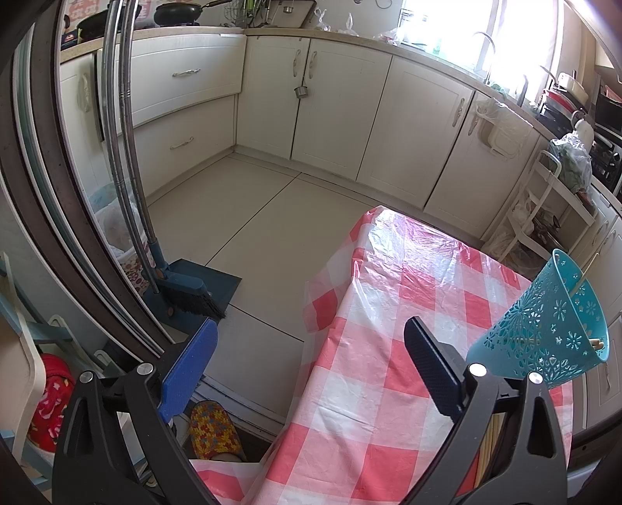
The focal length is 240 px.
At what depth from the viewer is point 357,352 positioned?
211 millimetres

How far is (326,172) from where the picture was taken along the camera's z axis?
118.9cm

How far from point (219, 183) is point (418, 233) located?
1.008 meters

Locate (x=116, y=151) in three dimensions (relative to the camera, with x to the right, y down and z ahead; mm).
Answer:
(-266, -139, 228)

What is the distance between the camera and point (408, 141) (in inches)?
35.62

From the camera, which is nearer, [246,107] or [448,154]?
[448,154]

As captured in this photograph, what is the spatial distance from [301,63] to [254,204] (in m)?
0.698

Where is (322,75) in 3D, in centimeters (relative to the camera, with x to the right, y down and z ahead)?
(5.9, -77.9, 84.8)

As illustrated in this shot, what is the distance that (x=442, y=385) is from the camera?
67 millimetres

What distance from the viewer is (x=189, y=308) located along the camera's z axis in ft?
1.634

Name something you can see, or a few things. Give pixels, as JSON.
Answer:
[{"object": "basket", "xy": [544, 330]}, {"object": "pale stick", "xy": [579, 282]}]

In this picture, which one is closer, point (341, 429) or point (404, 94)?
point (341, 429)

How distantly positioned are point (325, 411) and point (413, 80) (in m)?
1.078

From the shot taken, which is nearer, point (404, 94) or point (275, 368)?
point (275, 368)

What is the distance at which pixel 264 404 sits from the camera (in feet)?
1.689

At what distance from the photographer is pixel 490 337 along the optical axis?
0.191m

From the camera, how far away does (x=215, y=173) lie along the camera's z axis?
45.23 inches

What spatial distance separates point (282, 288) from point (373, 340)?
1.846 feet
